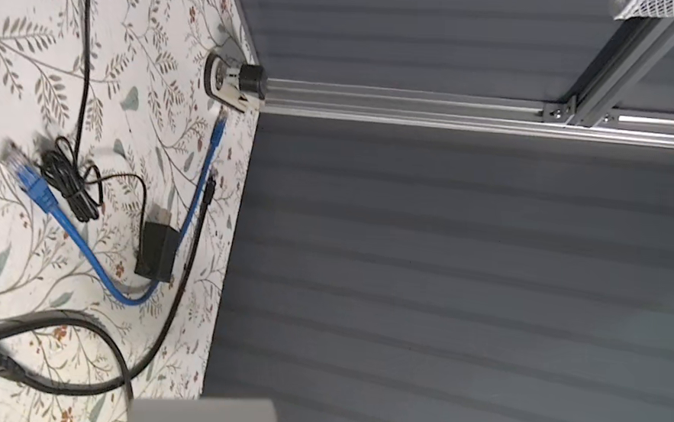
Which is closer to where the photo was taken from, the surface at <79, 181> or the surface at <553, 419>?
Of the surface at <79, 181> and the surface at <553, 419>, the shallower in depth is the surface at <79, 181>.
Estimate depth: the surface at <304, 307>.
Relative to the camera, the surface at <304, 307> sits at a depth of 82.4 cm.
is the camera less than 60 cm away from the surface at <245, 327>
no
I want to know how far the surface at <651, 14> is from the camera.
The camera sees the surface at <651, 14> at a depth of 46.7 cm.
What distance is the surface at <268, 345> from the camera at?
In this image, the depth of the surface at <268, 345> is roughly 80.9 cm.
